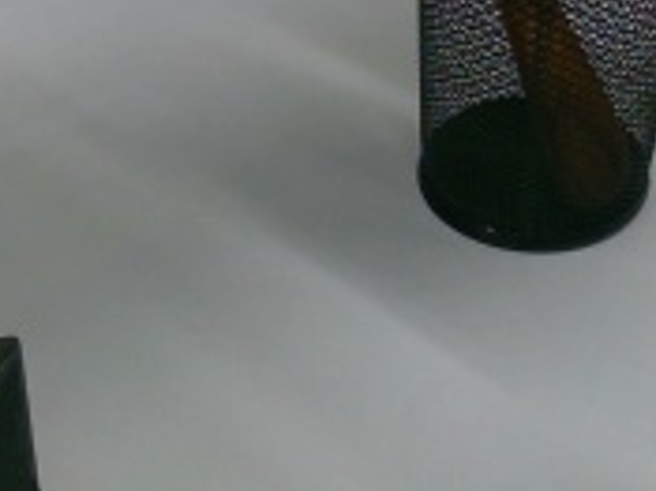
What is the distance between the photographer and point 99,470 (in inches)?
8.91

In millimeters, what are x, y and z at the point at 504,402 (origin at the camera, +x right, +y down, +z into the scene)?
(51, 46, 231)

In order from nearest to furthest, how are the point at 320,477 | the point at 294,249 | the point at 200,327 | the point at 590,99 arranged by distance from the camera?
1. the point at 320,477
2. the point at 590,99
3. the point at 200,327
4. the point at 294,249

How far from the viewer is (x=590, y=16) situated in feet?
0.714

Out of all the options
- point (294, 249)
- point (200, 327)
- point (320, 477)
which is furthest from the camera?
point (294, 249)

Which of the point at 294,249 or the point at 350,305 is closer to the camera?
the point at 350,305

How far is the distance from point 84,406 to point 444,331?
0.366 ft

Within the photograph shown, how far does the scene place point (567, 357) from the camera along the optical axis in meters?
0.240

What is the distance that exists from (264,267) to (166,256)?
0.116ft

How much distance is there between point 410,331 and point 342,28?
0.617ft

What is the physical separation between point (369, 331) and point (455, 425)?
0.142 ft

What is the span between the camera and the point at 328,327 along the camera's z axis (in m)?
0.258

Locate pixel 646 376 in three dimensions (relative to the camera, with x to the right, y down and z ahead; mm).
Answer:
(93, 38, 233)

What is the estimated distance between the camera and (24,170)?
0.331 m

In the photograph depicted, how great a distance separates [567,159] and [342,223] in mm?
81

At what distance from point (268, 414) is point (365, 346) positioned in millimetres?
37

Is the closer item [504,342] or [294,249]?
[504,342]

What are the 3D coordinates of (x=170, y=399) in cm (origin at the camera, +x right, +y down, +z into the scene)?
(-4.7, 4.6, 24.3)

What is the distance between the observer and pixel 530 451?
0.717 ft

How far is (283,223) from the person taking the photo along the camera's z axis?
0.295 m

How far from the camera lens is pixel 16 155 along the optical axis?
0.338 meters

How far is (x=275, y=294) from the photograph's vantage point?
0.885ft

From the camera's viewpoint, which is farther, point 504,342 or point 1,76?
point 1,76
